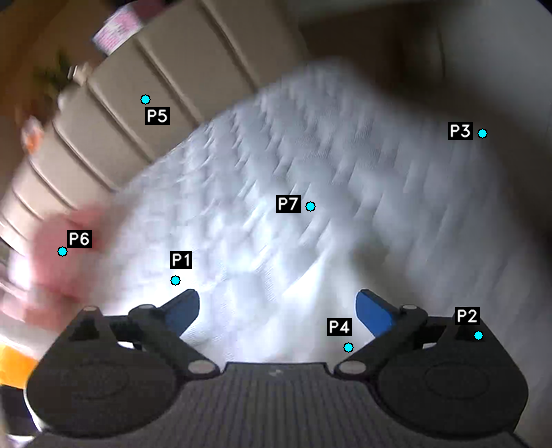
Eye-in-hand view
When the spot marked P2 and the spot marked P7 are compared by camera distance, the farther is the spot marked P7.
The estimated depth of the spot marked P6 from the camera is 461 mm.
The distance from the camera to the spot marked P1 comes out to 360 mm.
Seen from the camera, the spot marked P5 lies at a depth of 556 mm.
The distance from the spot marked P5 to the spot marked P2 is 763 mm.
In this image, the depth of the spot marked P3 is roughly 231 mm.
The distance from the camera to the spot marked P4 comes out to 210 mm.
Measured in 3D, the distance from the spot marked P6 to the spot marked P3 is 838 mm.
